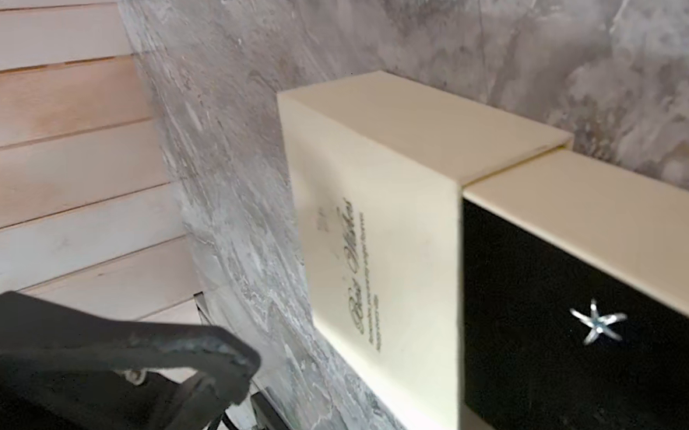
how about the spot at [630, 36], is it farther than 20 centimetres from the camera No.
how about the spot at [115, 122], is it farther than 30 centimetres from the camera Yes.
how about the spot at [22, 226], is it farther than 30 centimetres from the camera Yes.
